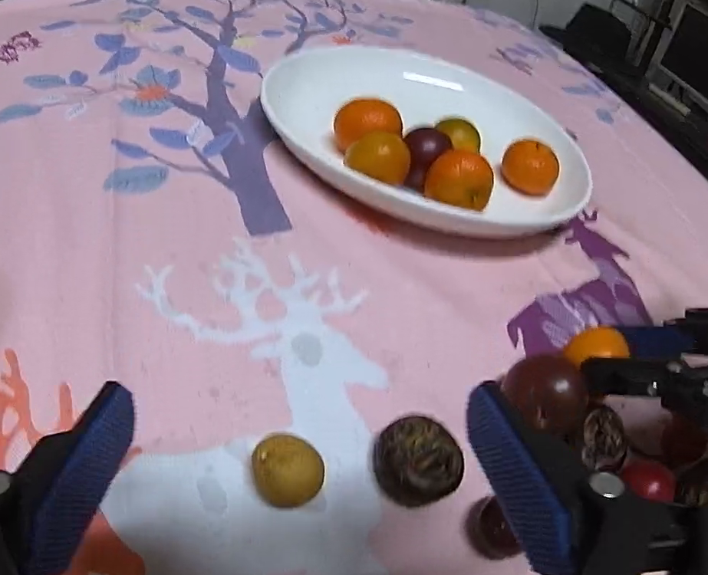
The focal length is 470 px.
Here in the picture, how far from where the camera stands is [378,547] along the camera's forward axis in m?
0.16

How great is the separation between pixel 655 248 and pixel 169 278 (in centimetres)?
36.4

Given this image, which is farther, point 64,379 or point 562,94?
point 562,94

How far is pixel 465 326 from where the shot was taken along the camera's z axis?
0.24m

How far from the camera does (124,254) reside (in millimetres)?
215

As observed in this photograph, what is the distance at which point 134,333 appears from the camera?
0.617 ft

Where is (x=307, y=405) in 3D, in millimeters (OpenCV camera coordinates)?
(-18, 49, 190)

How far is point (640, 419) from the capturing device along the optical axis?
0.732 feet

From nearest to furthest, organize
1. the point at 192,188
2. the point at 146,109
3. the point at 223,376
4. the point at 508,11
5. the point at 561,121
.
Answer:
the point at 223,376
the point at 192,188
the point at 146,109
the point at 561,121
the point at 508,11

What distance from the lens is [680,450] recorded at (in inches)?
7.73

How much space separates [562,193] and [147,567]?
0.34 metres

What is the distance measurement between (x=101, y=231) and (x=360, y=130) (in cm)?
16.6

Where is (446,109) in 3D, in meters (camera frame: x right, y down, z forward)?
(0.085, -0.156, 0.392)

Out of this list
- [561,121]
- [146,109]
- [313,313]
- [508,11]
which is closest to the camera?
[313,313]

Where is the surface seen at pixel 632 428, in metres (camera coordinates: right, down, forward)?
(0.154, 0.078, 0.218)

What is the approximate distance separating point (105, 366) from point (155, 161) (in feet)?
0.49

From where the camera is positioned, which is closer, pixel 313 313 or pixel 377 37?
pixel 313 313

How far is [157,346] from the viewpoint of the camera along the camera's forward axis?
0.19 meters

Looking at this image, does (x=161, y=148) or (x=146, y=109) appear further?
(x=146, y=109)

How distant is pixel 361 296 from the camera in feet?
0.77

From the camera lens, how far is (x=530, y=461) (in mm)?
83

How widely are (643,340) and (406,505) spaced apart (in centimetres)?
15.4

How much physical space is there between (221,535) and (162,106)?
29.3 cm
